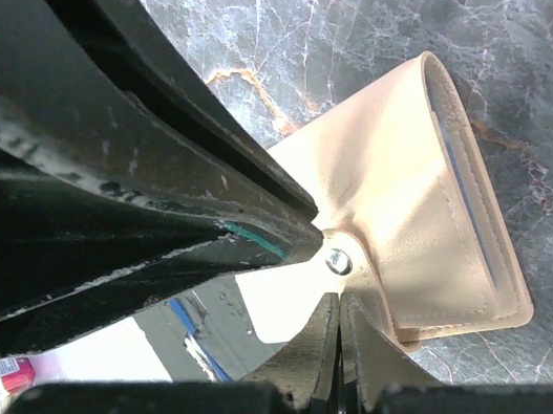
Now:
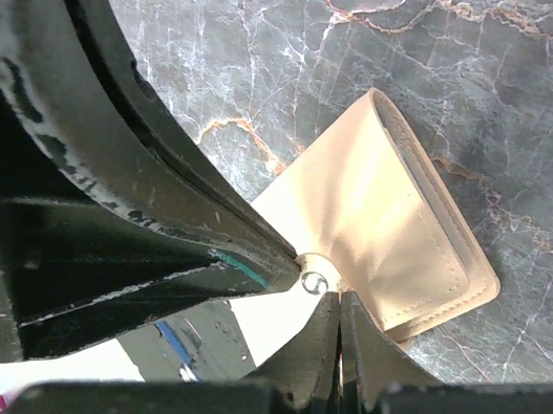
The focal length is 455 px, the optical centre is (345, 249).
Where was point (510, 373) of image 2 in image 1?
[544, 377]
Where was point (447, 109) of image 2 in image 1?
[487, 60]
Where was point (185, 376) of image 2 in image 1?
[190, 347]
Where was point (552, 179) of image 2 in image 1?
out of view
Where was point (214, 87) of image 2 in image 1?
[216, 32]
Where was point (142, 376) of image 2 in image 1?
[149, 345]
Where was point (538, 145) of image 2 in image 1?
out of view
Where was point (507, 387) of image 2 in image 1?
on the gripper
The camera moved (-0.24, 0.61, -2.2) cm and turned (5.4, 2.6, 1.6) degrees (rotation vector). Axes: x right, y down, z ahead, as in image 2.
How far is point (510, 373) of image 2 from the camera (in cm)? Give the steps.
In image 1: (544, 377)
Lens distortion: small
Corrected for the turn = (544, 377) rotated by (-5.4, -2.6, -1.6) degrees = (530, 416)
Parallax in y = 416 - 373 = 43 px
Pixels from centre = 416 - 249 = 167 px
Depth = (focal length × move down - pixels from centre × move ahead) / parallax = (455 × 0.61 - 167 × (-2.2)) / 43 = (277.55 - (-367.4)) / 43 = 644.95 / 43 = 15.0 cm
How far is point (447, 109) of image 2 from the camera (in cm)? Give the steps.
In image 1: (487, 60)
Lens distortion: small
Corrected for the turn = (487, 60) rotated by (-5.4, -2.6, -1.6) degrees = (456, 107)
Parallax in x = 456 - 447 = 9 px, too small to triangulate
Estimated depth ≈ 14.7 cm
